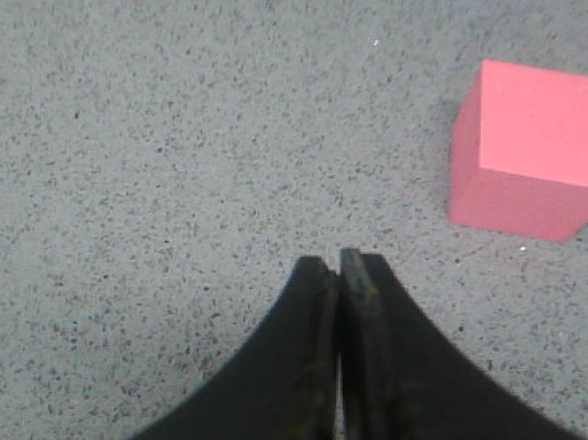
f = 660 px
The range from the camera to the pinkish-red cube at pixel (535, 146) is 11.2 in.
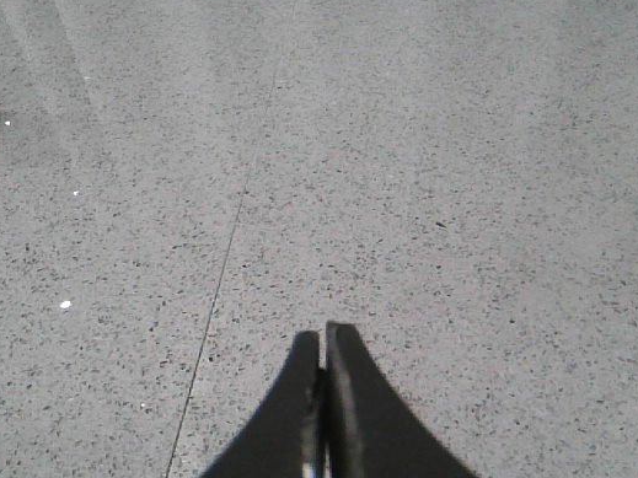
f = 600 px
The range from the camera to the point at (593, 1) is 21.7 in.
